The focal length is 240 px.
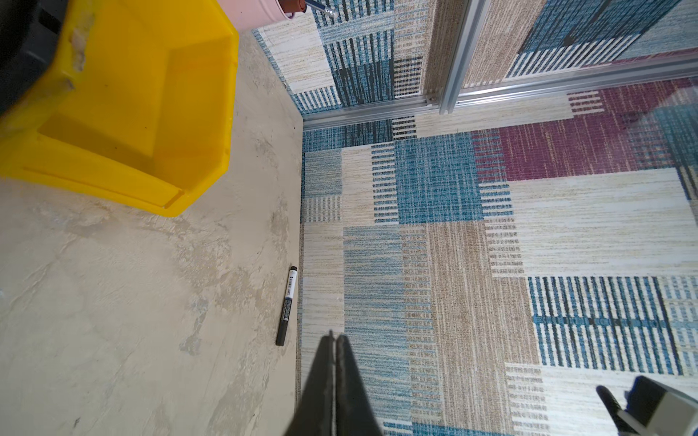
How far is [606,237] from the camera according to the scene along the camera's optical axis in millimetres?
502

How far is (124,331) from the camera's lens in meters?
0.206

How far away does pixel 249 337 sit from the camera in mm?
379

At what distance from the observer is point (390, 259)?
23.75 inches

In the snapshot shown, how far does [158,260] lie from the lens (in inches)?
9.44

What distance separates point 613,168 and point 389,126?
49.2cm

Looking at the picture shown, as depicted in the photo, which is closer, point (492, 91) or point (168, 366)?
point (168, 366)

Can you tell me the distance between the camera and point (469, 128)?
62.0 centimetres

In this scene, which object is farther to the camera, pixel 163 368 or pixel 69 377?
pixel 163 368

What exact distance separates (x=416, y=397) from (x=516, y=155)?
56.5cm

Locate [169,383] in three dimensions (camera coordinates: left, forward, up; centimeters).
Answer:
(16.5, 24.4, -16.1)

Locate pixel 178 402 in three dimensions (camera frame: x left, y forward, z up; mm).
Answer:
(161, 253, -186)

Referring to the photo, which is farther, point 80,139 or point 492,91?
point 492,91

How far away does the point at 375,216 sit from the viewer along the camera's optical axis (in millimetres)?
636

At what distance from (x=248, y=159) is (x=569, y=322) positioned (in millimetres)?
684

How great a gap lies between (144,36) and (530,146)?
0.730 meters

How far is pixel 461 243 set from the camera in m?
0.569
